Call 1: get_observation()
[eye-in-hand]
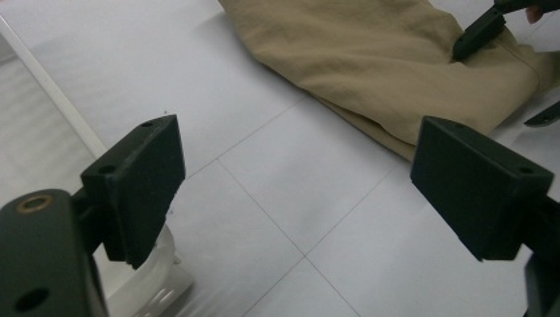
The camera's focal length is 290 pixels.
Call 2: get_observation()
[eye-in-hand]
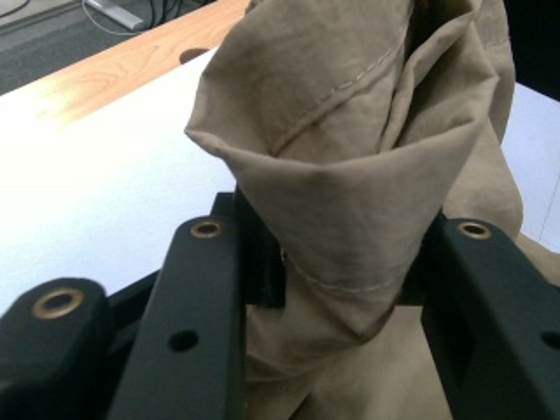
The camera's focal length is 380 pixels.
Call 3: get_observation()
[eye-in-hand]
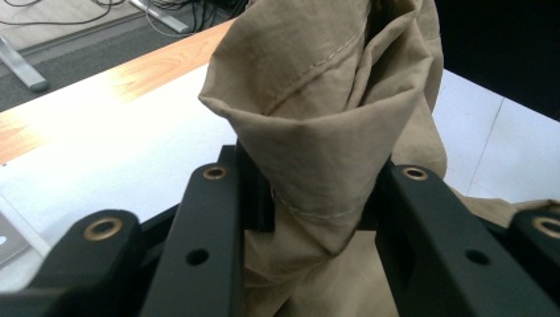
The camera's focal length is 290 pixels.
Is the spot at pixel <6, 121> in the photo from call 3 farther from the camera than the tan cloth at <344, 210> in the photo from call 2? Yes
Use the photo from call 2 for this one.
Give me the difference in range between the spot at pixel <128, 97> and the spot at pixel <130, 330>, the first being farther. 300 mm
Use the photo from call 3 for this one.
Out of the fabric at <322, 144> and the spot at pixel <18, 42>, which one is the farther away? The spot at pixel <18, 42>
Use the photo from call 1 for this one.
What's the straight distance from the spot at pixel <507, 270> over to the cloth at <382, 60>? 168 mm
